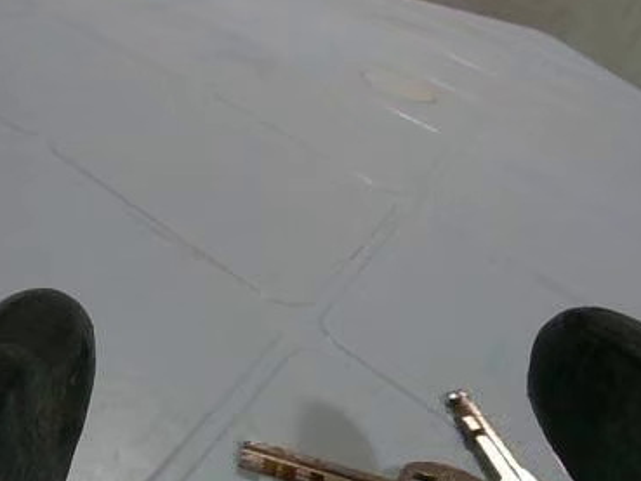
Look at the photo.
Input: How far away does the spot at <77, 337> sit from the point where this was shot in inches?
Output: 3.5
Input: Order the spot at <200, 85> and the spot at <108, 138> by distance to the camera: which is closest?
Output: spot at <108, 138>
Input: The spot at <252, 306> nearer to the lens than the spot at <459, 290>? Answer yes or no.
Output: Yes.
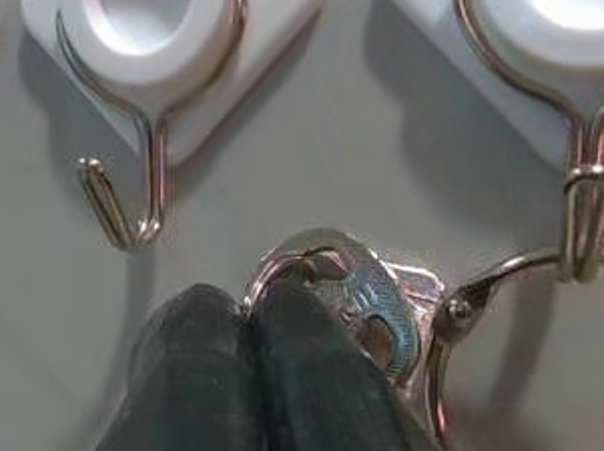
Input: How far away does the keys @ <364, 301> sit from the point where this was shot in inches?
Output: 4.7
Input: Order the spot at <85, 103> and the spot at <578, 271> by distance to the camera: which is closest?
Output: spot at <578, 271>
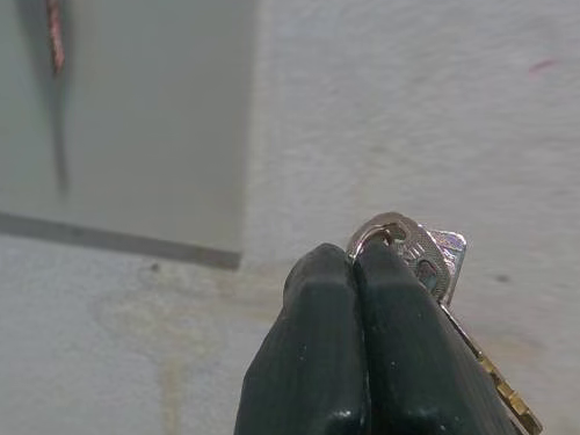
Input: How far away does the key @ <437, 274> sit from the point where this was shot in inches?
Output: 5.0
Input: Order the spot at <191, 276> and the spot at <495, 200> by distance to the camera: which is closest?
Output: spot at <495, 200>
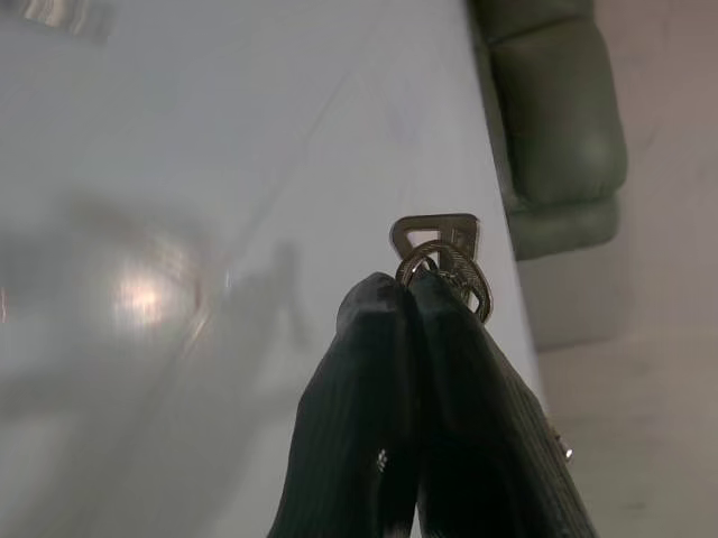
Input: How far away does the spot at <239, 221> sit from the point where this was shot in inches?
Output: 8.5
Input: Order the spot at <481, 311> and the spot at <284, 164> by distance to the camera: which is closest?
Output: spot at <481, 311>
